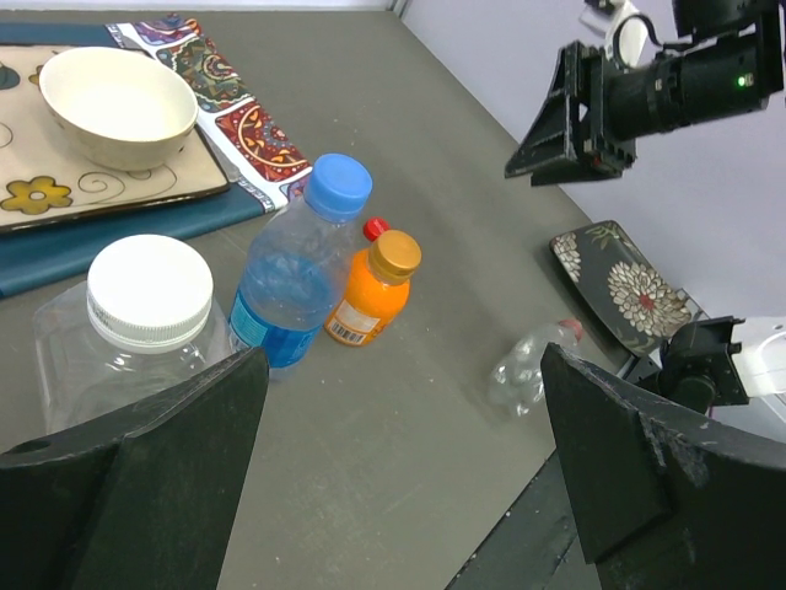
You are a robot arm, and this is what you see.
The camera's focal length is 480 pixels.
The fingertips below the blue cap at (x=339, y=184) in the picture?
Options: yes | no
yes
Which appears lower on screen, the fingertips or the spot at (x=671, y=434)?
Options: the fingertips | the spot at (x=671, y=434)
the spot at (x=671, y=434)
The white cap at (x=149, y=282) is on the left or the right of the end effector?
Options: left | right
left
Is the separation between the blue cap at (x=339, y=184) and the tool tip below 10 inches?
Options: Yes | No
Yes
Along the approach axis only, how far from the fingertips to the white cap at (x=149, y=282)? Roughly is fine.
1 inch
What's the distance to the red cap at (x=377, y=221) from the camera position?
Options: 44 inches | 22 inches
22 inches
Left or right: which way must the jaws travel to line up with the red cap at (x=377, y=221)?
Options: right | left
left
